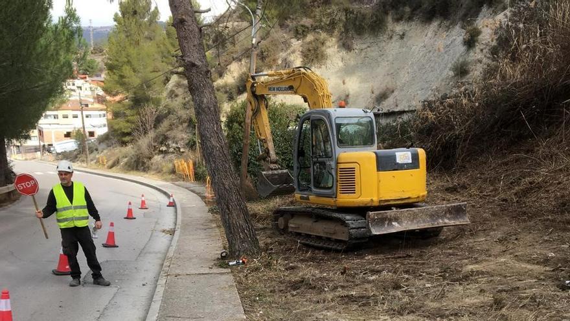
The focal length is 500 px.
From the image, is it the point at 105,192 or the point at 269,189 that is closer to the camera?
the point at 269,189

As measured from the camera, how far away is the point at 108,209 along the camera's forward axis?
53.4 feet

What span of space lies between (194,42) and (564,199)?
691cm

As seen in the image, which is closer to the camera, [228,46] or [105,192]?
[105,192]

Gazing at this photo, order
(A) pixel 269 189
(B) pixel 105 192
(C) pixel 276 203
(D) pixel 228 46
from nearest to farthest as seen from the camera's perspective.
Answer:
(A) pixel 269 189
(C) pixel 276 203
(B) pixel 105 192
(D) pixel 228 46

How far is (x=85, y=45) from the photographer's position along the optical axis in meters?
21.0

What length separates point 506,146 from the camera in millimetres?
12562

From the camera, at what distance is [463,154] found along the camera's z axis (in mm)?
13578

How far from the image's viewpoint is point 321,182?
347 inches

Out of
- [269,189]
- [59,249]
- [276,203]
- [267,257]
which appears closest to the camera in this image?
[267,257]

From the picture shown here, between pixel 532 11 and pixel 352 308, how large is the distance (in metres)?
12.5

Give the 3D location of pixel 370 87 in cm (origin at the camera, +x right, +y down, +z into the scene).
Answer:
(459, -388, 2675)

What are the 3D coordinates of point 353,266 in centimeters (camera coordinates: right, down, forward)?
(99, 152, 723)

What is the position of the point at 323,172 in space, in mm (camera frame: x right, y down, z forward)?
(674, 215, 8758)

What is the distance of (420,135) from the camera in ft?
50.6

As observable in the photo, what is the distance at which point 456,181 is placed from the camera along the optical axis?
41.8 feet

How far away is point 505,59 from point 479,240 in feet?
24.3

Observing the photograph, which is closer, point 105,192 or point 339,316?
point 339,316

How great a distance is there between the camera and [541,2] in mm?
14125

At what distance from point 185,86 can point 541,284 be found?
137 feet

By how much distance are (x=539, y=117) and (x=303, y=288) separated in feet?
28.4

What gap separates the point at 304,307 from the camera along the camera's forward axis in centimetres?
555

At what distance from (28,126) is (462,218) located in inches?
693
